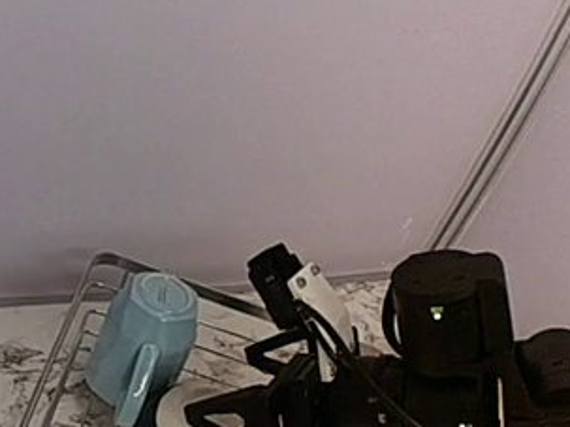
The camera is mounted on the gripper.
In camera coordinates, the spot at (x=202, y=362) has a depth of 0.666m.
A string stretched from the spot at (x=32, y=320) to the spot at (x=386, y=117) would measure 0.487m.
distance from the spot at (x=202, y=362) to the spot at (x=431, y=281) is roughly 0.368m
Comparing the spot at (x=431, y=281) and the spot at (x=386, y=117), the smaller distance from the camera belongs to the spot at (x=431, y=281).
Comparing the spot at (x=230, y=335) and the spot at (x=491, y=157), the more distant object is the spot at (x=491, y=157).
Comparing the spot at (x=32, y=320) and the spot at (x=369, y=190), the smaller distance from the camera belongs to the spot at (x=32, y=320).
